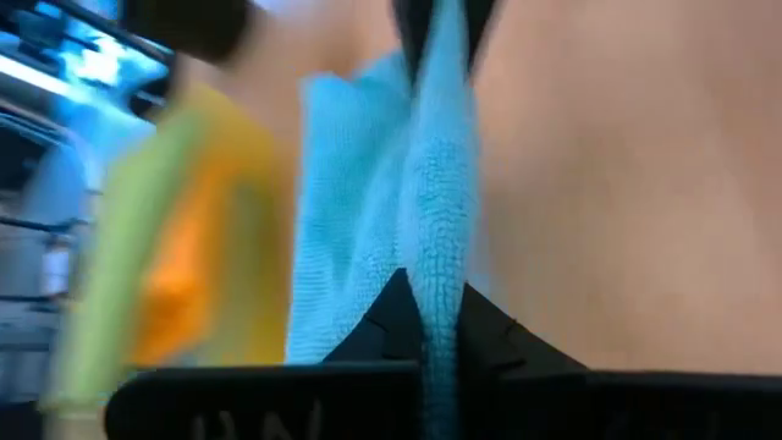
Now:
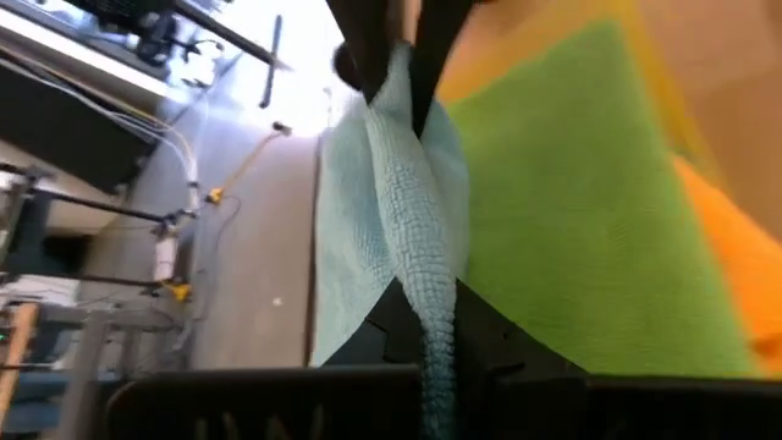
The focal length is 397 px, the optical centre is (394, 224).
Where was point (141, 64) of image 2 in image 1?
[29, 59]
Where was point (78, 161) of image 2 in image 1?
out of view
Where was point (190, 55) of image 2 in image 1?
[85, 52]
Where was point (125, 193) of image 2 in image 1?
[10, 200]
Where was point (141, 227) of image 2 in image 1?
[25, 238]
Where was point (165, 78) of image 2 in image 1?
[58, 74]
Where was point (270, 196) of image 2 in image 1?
hidden
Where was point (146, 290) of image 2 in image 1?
[33, 305]
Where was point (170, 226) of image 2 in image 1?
[62, 236]
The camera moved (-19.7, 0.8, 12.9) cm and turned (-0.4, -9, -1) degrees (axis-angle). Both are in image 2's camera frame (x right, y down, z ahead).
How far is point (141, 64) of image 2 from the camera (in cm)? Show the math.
Same point in image 1: (29, 59)
Lens distortion: small
With the camera's turn undone = (29, 59) rotated by (0.4, 9, 1) degrees = (132, 70)
Disparity in x = 132 - 141 = -9 px, too small to triangulate
Estimated depth ≈ 389.7 cm
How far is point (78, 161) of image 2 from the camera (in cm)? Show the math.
Same point in image 1: out of view, so can't triangulate
Estimated depth ≈ 396.1 cm
